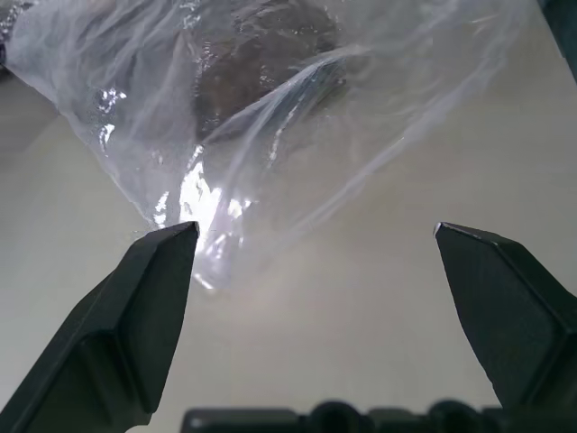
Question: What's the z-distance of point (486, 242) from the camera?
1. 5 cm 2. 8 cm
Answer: 2

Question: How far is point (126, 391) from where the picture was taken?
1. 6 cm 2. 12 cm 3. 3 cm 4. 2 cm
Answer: 1

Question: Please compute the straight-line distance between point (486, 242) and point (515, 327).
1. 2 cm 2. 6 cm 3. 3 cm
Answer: 1

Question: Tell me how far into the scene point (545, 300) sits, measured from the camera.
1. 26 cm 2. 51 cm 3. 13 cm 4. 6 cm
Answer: 4

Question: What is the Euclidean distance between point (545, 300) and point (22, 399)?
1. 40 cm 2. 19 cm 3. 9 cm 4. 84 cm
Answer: 3

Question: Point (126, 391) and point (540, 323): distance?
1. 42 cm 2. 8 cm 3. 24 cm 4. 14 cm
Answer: 2

